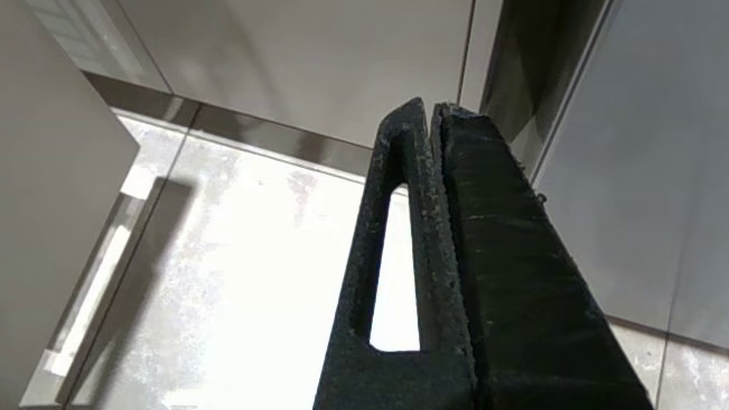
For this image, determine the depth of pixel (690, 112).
389 mm, roughly.
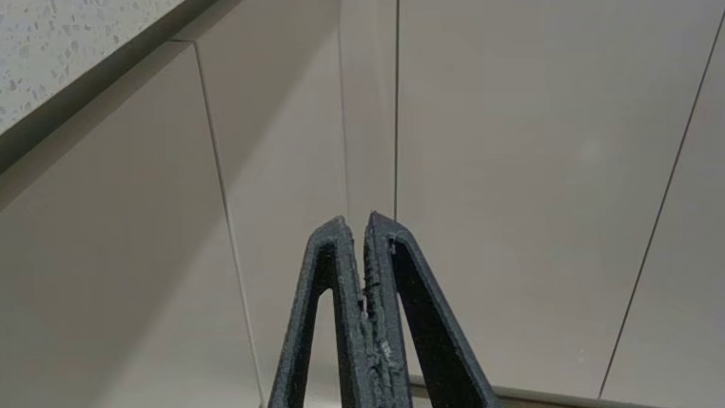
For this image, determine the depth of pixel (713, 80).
690 mm, roughly.
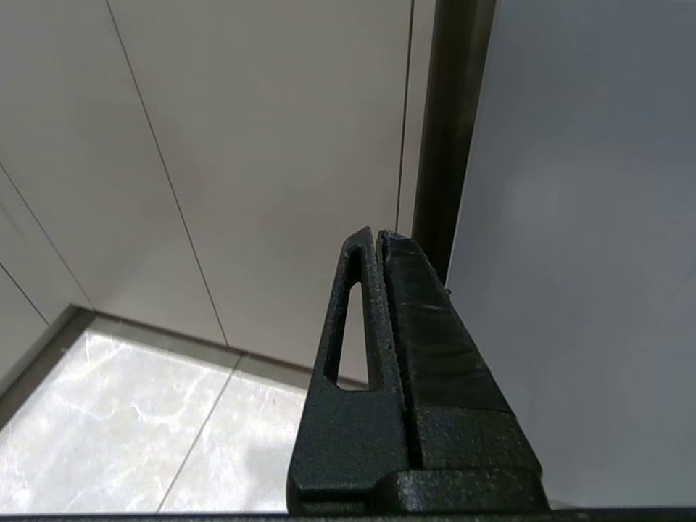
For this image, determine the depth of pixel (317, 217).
615 mm, roughly.
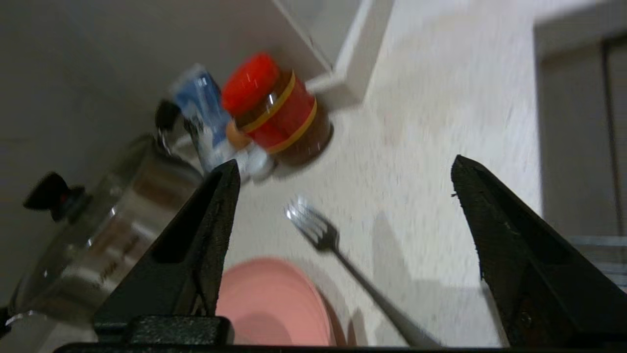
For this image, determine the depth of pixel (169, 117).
464 mm, roughly.
